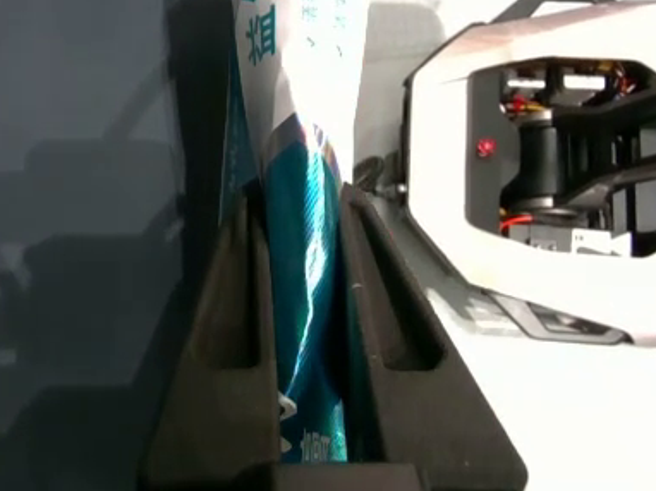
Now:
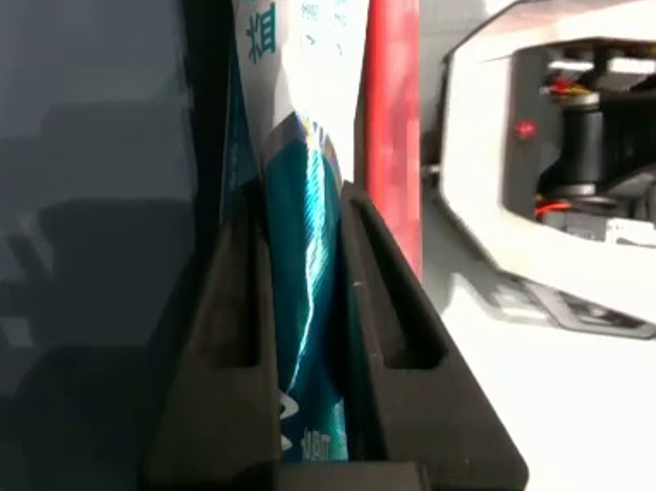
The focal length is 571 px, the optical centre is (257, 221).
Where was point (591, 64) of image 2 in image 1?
[543, 82]
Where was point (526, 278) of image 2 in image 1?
[495, 291]
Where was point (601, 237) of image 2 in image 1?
[564, 248]
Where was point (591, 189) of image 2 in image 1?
[551, 202]
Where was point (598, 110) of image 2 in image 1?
[552, 126]
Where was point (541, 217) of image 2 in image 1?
[506, 230]
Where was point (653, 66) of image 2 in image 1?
[601, 82]
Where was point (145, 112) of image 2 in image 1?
[96, 151]
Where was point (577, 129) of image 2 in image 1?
[535, 145]
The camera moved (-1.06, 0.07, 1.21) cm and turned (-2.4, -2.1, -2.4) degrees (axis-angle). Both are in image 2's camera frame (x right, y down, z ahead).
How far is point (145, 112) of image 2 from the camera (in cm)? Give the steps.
In image 1: (96, 151)
Lens distortion: small
Corrected for the turn = (96, 151) rotated by (2.4, 2.1, 2.4) degrees = (121, 121)
Shift in x = 121 - 145 = -24 px
Pixels from centre = 121 - 257 = -136 px
Depth = (focal length × move right - pixels from centre × move ahead) / shift = (571 × (-1.06) - (-136) × 1.21) / (-24) = (-605.26 - (-164.56)) / (-24) = -440.7 / (-24) = 18.4 cm
